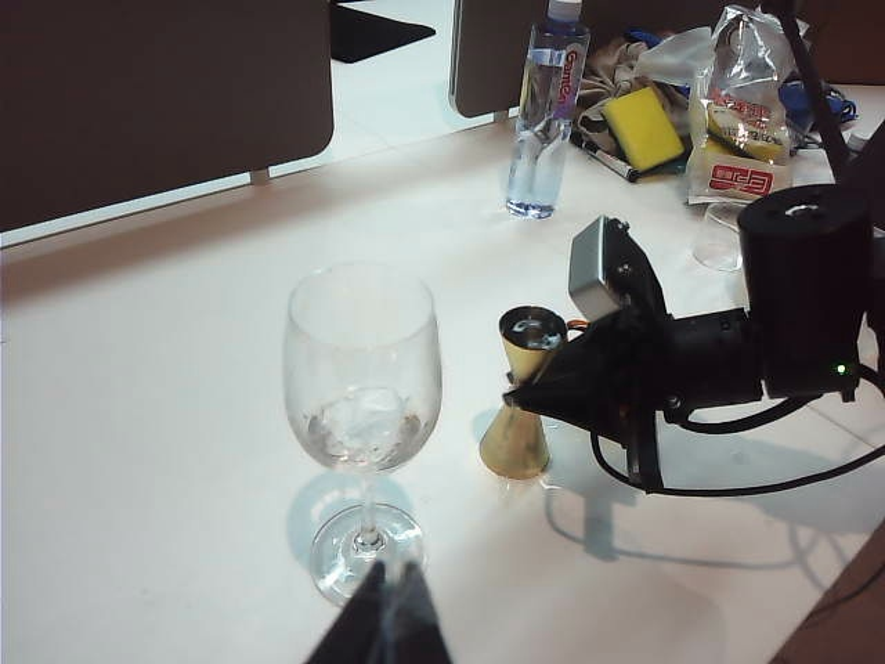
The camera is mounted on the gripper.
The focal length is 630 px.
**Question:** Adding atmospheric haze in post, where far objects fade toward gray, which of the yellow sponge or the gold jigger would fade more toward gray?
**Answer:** The yellow sponge

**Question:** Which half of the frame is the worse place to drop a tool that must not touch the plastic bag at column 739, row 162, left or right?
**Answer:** Right

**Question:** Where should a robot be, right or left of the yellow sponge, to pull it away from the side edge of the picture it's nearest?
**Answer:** Left

